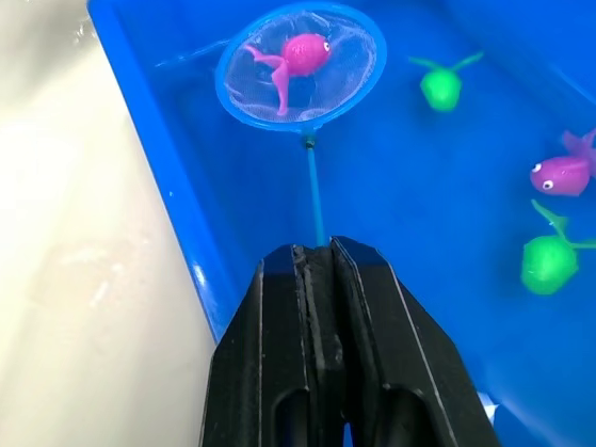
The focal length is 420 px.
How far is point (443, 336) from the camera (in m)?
0.062
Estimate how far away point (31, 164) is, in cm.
25.1
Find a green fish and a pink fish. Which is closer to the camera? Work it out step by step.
Green fish: pixel (550, 257), depth: about 15.3 cm
Pink fish: pixel (306, 52), depth: about 18.3 cm
Comparison: 15.3 < 18.3
Closer to the camera: green fish
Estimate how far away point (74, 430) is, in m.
0.177
